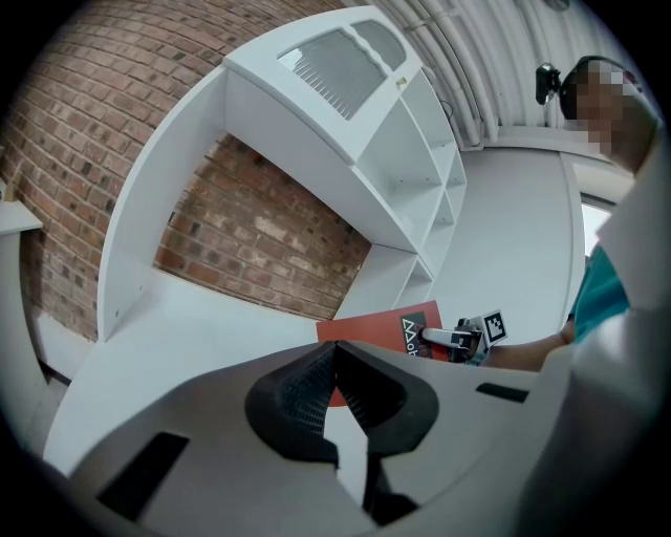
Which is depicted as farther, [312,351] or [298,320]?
[298,320]

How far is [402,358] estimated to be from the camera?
7.7 centimetres

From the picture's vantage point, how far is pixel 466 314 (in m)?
0.785

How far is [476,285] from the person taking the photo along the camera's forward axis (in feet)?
2.604

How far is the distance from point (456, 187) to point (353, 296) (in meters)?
0.915

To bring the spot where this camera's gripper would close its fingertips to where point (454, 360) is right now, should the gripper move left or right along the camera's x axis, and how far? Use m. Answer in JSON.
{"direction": "right", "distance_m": 0.238}

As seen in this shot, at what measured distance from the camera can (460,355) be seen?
0.243 metres

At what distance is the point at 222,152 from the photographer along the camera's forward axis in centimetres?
36.2

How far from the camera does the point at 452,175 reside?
0.736 meters

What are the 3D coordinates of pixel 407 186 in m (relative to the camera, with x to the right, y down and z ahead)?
(0.348, -0.382, 0.661)

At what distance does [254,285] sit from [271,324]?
15.5 cm

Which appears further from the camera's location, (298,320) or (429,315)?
(298,320)

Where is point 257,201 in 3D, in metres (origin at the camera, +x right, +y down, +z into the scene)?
(-0.252, -0.215, 0.472)

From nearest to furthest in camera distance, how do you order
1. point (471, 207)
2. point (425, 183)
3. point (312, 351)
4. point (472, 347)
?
point (312, 351) → point (472, 347) → point (425, 183) → point (471, 207)

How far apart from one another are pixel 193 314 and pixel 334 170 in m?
0.520

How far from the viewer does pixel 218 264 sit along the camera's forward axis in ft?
1.505

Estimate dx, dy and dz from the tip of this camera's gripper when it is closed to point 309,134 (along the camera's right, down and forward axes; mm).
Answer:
(-52, -296, 129)

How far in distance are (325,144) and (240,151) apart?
341mm

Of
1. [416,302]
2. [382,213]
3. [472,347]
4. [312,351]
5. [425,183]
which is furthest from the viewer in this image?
[416,302]

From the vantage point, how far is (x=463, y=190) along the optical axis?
2.410ft

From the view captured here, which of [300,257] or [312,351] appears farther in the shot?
[300,257]

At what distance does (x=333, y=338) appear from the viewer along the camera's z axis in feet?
0.982

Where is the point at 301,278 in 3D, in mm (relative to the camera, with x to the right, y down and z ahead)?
(-135, 48, 652)

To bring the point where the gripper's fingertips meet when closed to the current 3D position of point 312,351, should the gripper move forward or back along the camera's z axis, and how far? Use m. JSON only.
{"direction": "back", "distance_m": 0.020}

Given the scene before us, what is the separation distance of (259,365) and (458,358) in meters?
0.364

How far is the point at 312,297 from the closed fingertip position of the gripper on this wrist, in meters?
0.618

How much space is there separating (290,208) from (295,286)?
314 millimetres
